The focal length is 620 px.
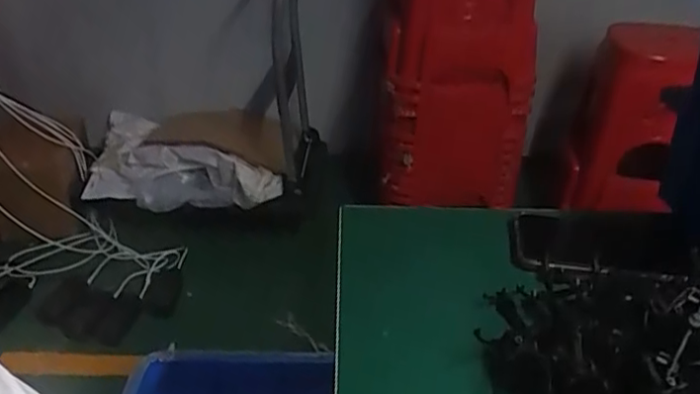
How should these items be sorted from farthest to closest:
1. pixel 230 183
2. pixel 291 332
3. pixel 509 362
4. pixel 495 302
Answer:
pixel 230 183
pixel 291 332
pixel 495 302
pixel 509 362

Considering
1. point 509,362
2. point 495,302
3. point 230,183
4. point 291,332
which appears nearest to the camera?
point 509,362

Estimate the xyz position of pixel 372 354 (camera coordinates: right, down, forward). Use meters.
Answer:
(0.016, 0.113, 0.445)

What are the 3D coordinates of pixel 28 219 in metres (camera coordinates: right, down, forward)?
(-0.878, 0.061, 1.695)

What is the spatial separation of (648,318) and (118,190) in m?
1.606

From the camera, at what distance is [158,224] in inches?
67.84

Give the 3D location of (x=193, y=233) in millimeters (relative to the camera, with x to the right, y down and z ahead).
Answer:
(-421, 97, 1670)

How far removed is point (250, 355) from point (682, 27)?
1.333 metres

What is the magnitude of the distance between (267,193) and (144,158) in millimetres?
384

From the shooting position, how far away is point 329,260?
5.117ft

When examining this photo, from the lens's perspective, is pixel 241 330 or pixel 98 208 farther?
pixel 98 208

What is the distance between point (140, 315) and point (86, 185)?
1.490 ft

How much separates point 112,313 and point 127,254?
0.590 feet

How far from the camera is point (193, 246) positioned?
166.7 centimetres

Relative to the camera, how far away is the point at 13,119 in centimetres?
171.2

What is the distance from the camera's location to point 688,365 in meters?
0.334

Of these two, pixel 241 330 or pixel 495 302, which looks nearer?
pixel 495 302

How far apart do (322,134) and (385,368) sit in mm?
1552

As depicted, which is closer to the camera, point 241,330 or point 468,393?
point 468,393

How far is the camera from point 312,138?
199.3 cm

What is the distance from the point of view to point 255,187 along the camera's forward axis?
1.665 metres

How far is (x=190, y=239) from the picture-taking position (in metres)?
1.674

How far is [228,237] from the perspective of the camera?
170.5 cm
